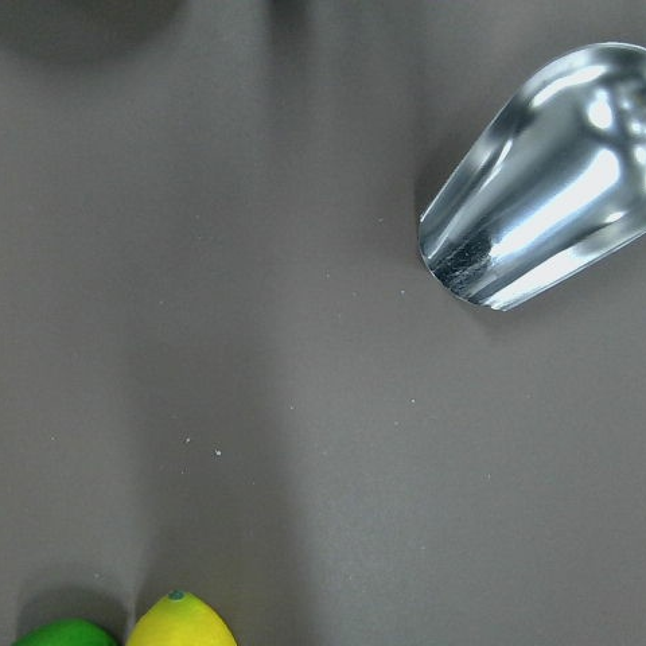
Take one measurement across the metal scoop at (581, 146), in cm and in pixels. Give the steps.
Real size ≈ 10.0 cm
Opposite edges: (538, 70), (634, 238)
Size in the image = √((634 - 538)² + (238 - 70)²) = 193 px
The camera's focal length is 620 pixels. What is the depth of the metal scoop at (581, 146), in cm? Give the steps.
Depth = focal length · real size / size in the image = 620 · 10.0 / 193 = 32.1 cm
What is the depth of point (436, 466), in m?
0.36
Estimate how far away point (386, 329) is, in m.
0.35
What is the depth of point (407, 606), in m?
0.36
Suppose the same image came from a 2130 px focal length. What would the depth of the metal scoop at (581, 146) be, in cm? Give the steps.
Depth = focal length · real size / size in the image = 2130 · 10.0 / 193 = 110.4 cm
